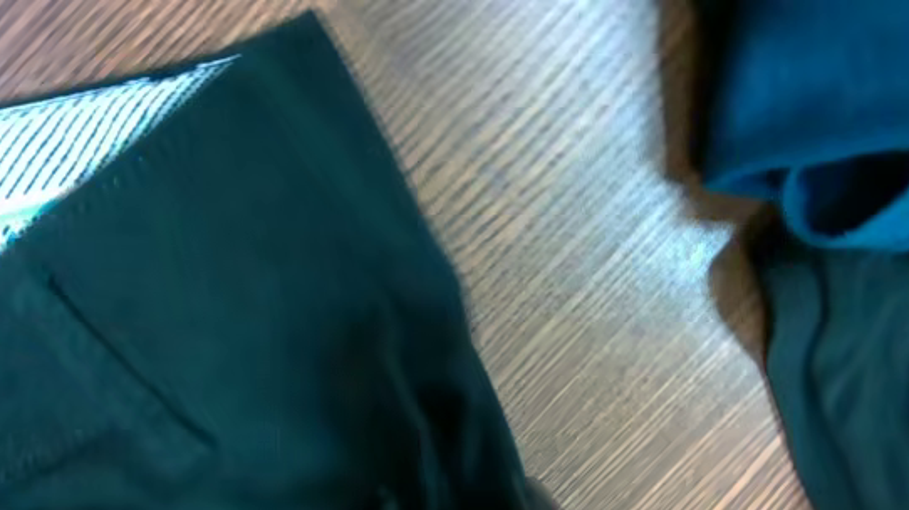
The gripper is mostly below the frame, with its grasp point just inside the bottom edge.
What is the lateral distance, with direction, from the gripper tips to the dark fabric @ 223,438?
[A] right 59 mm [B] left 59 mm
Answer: [B]
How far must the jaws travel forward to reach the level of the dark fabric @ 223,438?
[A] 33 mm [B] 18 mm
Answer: [A]
